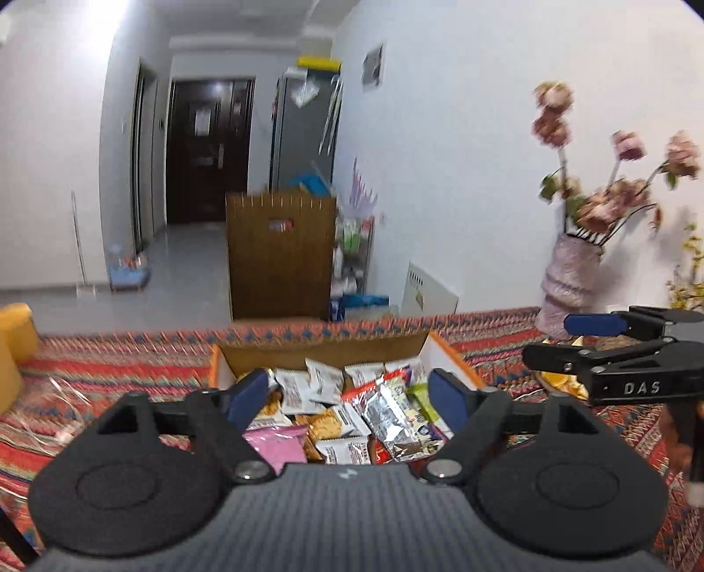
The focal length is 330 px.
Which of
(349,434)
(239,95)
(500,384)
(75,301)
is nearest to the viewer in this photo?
(349,434)

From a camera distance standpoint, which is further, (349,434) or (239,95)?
(239,95)

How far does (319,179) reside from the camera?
2511mm

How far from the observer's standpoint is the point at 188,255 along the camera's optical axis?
312.1cm

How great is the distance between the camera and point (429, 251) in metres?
1.462

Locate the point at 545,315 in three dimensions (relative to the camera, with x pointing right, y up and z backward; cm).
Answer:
(46.5, -5.3, -68.3)

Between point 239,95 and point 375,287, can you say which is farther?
point 239,95

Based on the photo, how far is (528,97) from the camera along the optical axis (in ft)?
2.612

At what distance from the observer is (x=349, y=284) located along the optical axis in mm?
2134

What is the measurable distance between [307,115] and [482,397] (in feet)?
9.809

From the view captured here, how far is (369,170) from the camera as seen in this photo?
6.829 ft

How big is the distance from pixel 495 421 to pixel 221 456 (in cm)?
7.0

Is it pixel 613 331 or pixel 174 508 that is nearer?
pixel 174 508

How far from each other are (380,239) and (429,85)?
37.22 inches

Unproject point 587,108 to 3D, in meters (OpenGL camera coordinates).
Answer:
(0.632, 0.490, -0.600)

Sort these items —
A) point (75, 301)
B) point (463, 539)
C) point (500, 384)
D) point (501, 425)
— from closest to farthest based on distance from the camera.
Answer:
point (463, 539)
point (501, 425)
point (500, 384)
point (75, 301)

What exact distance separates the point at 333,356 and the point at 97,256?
2560 millimetres

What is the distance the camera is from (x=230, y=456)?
0.206ft

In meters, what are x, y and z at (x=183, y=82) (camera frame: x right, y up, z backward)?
(-2.247, 2.848, -3.346)

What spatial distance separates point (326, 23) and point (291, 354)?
356.1 cm

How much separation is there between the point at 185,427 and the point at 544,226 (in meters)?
1.004

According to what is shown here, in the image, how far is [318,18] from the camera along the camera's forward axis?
96.20 inches

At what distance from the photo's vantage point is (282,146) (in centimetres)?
265.3
